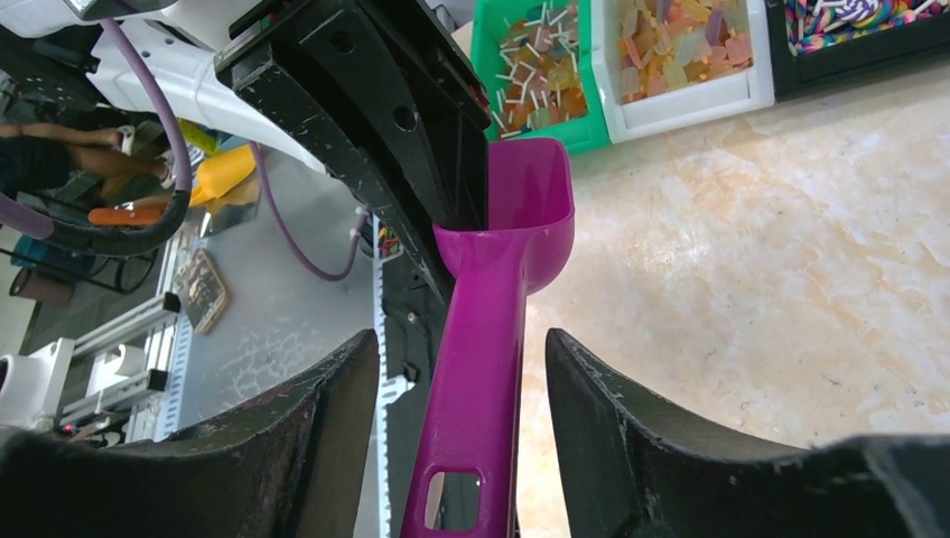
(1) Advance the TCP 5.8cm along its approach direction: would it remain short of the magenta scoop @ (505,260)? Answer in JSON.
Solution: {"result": false}
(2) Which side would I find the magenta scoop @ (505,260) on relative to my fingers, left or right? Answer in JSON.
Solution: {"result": "right"}
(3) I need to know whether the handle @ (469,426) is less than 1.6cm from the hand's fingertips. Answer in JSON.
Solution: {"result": false}
